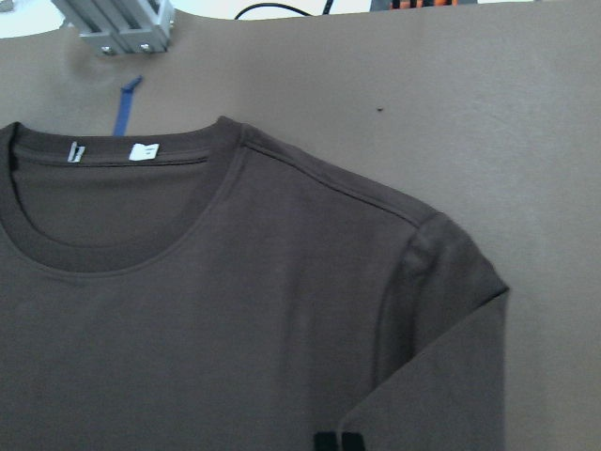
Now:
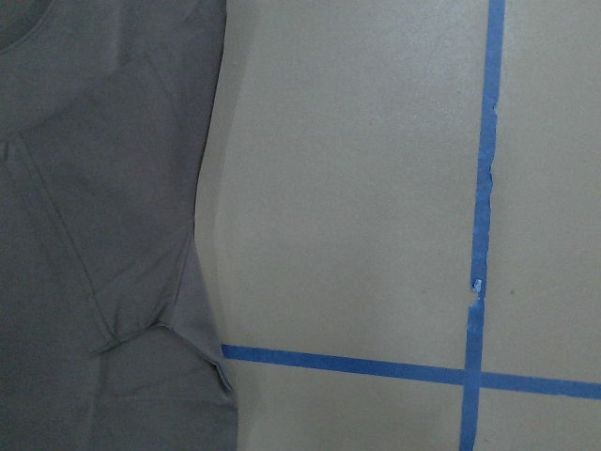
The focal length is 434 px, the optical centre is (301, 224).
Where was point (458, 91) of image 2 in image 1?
out of view
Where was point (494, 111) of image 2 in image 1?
out of view
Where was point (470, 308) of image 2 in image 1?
out of view
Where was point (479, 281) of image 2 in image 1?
out of view
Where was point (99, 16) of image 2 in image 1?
[252, 231]
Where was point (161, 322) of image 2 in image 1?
out of view
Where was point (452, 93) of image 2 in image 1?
out of view
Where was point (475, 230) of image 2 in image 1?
out of view
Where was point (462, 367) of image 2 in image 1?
out of view
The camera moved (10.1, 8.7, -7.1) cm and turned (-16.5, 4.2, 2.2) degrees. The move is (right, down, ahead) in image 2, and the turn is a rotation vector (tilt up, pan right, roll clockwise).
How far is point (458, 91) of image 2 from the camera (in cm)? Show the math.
Match in image 1: out of view, so can't triangulate
Depth ≈ 28.6 cm
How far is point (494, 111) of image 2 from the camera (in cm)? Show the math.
Match in image 1: out of view, so can't triangulate
Depth ≈ 28.2 cm
